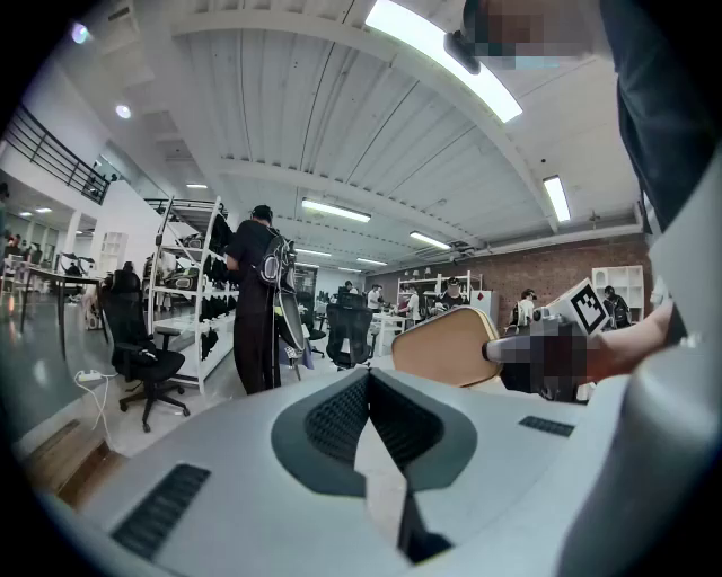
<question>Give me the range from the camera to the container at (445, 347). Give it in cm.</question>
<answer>23.5 cm</answer>
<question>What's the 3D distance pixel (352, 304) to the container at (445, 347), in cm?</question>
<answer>156.5 cm</answer>
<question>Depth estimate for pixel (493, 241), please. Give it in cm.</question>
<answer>376.0 cm</answer>
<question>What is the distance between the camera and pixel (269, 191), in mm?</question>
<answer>2551 mm</answer>
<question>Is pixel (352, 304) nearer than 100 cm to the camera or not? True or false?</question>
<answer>false</answer>
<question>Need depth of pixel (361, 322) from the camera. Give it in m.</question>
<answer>1.789 m</answer>
